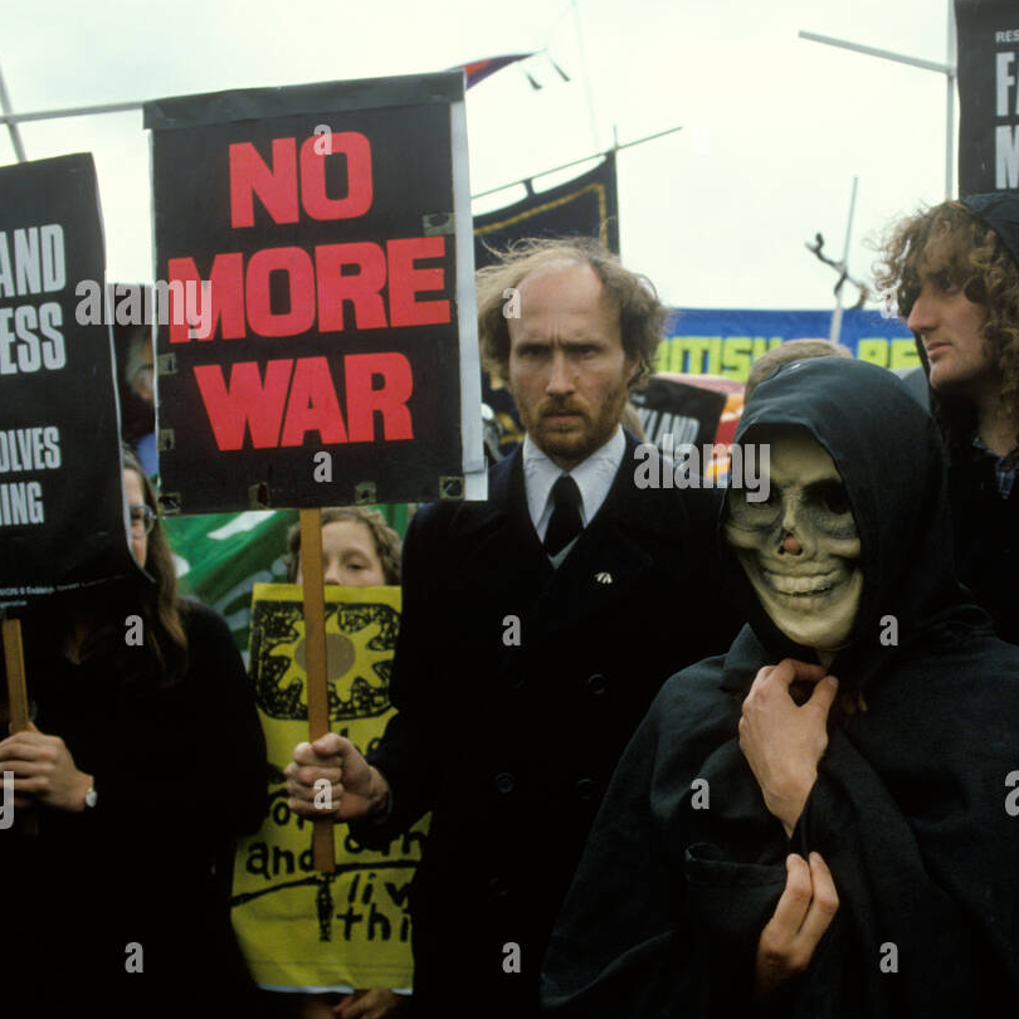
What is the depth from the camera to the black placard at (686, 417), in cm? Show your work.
Opposite edges: (631, 400), (728, 400)
Physical span parallel to the image plane: about 32.4 cm
Span in the image = 728 - 631 = 97 px
Focal length: about 1390 px
Distance = focal length * physical span / span in the image = 1390 * 32.4 / 97 = 464.3 cm
